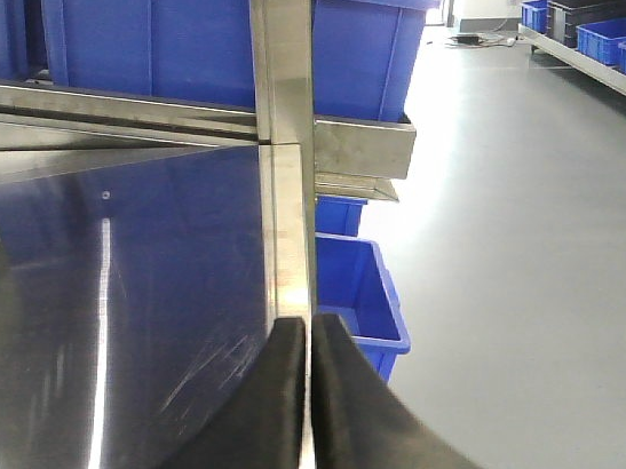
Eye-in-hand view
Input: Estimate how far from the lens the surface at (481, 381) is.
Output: 56.2 in.
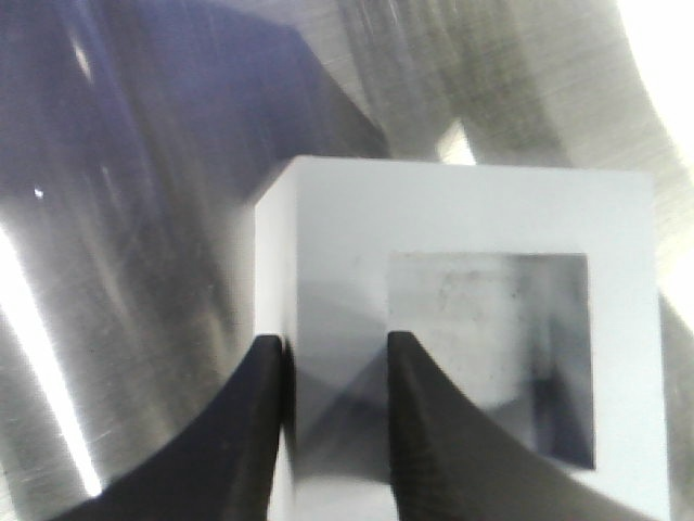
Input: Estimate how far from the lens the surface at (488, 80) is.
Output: 8.8 in.
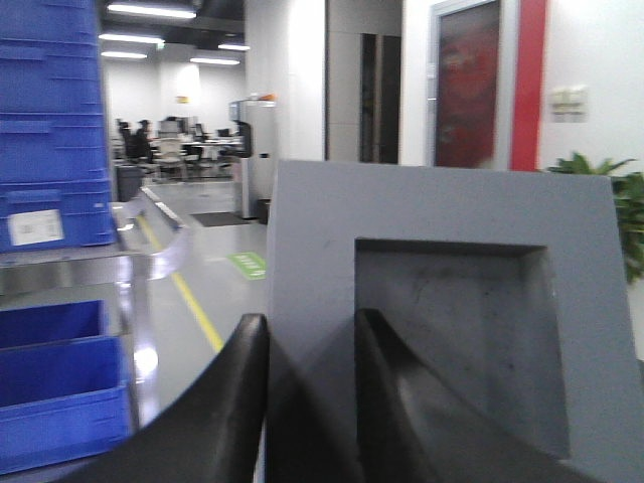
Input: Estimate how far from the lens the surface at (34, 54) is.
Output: 42.4 in.
